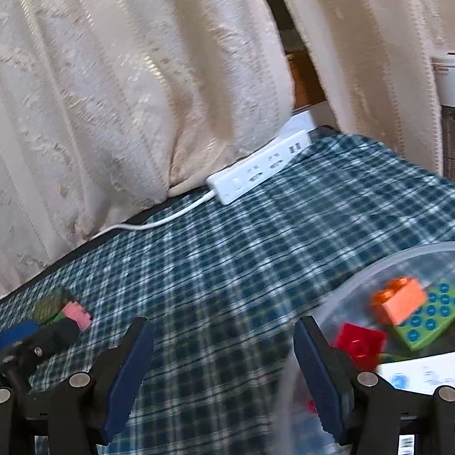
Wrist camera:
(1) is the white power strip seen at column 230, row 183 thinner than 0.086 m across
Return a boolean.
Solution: True
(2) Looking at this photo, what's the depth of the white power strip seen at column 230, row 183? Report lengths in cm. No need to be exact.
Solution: 43 cm.
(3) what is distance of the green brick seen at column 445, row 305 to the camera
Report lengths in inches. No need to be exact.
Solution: 6 in.
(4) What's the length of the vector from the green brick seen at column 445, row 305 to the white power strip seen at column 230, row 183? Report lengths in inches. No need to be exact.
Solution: 13 in.
